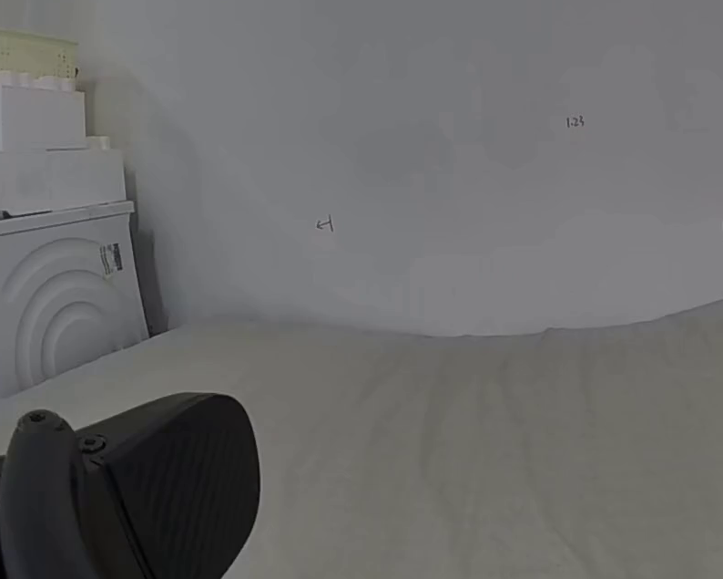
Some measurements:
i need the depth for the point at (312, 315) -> Approximately 1.419 m.
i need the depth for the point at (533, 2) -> Approximately 0.994 m.
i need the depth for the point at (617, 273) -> Approximately 1.082 m.
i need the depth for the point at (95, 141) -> Approximately 1.408 m.
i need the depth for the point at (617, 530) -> Approximately 0.469 m.
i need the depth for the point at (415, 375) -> Approximately 0.987 m.
